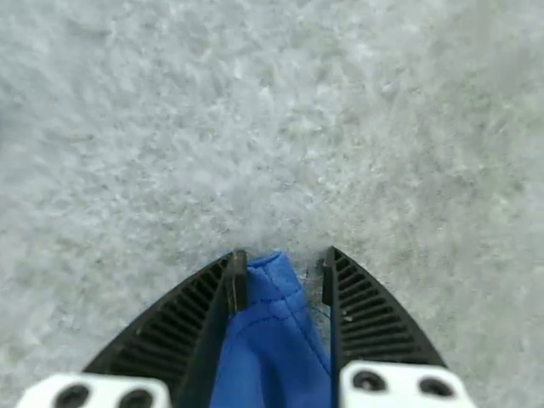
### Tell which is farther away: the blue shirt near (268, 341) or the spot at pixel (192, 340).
The blue shirt near (268, 341).

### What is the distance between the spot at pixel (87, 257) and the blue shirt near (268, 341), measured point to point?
Approx. 6.1 cm.

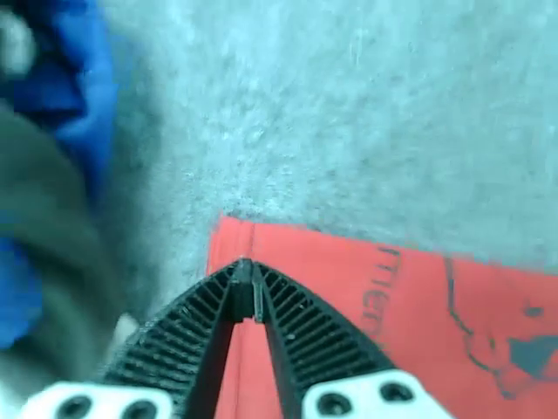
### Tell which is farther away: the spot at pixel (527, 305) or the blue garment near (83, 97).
The spot at pixel (527, 305).

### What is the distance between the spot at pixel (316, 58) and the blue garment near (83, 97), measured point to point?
Approx. 10.7 cm.

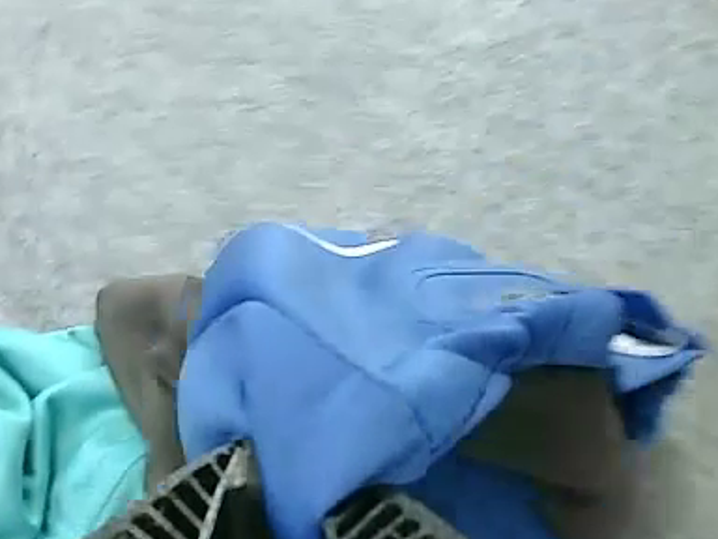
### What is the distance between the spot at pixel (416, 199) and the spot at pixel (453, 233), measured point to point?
Approx. 2.4 cm.

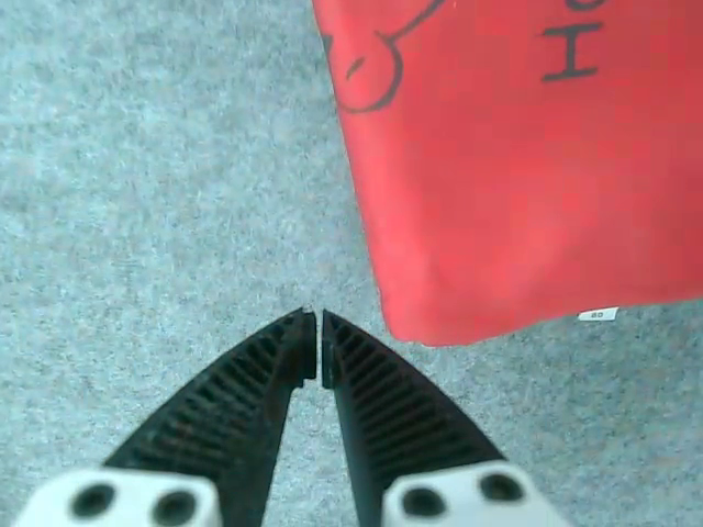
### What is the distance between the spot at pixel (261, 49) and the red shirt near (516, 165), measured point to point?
Approx. 9.6 cm.

